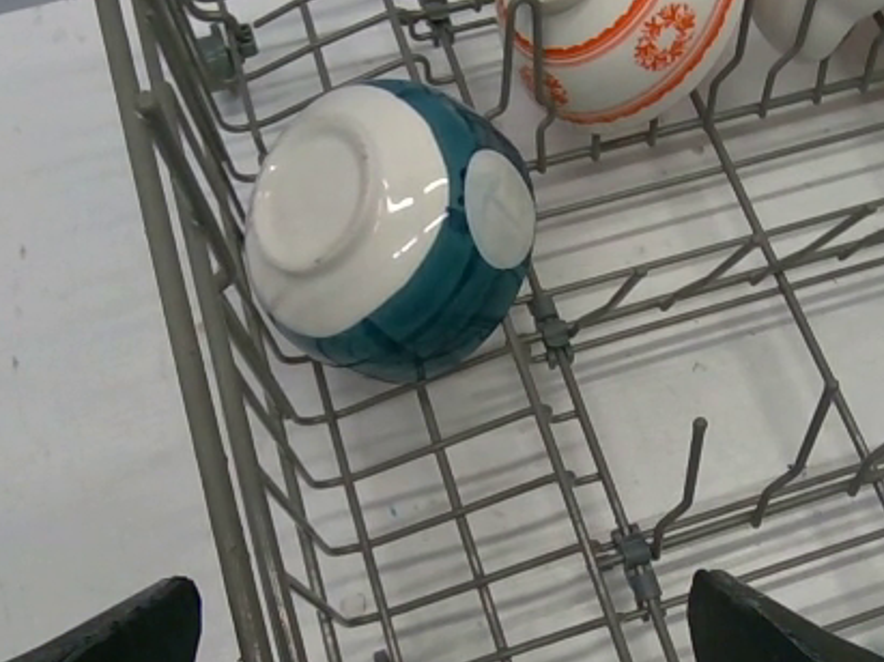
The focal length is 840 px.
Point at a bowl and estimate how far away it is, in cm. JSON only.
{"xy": [388, 241], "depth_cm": 29.8}
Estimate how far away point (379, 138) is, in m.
0.299
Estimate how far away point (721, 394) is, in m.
0.379
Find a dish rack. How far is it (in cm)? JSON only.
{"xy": [829, 349], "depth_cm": 38.4}
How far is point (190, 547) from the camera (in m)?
0.367
